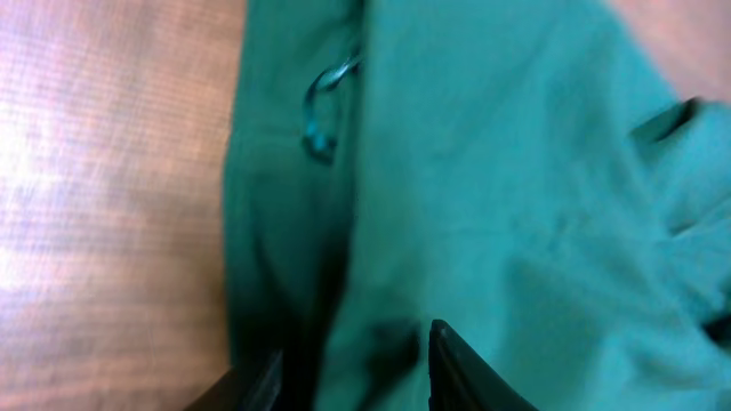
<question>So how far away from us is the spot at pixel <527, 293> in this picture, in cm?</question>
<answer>15.1 cm</answer>
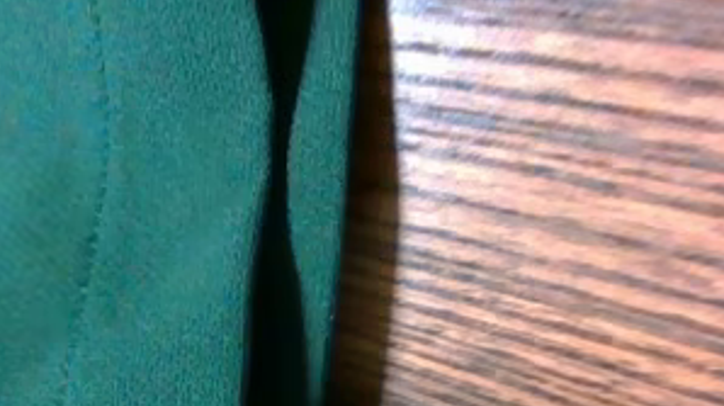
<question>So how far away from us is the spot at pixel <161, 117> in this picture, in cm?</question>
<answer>8.7 cm</answer>
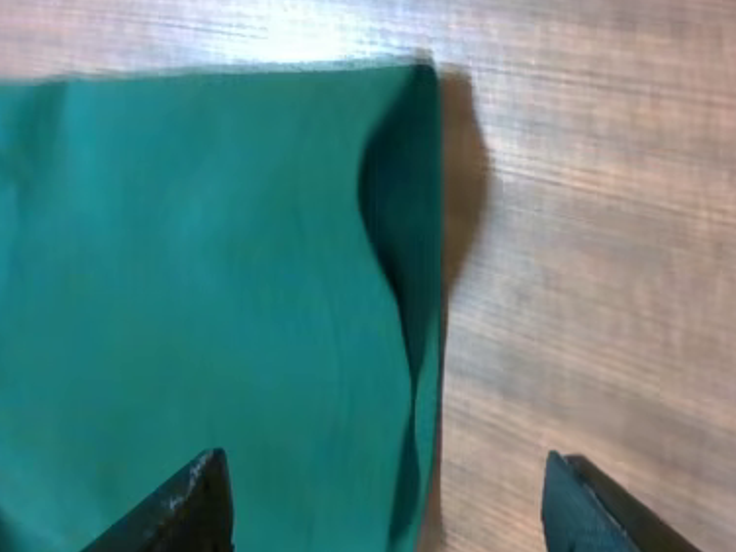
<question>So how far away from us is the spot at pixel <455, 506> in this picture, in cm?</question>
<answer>16.7 cm</answer>
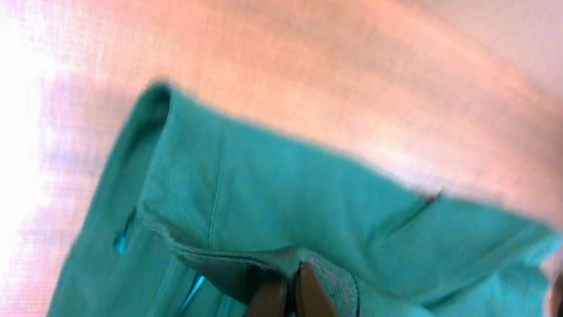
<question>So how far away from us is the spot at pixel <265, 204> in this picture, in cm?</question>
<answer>23.9 cm</answer>
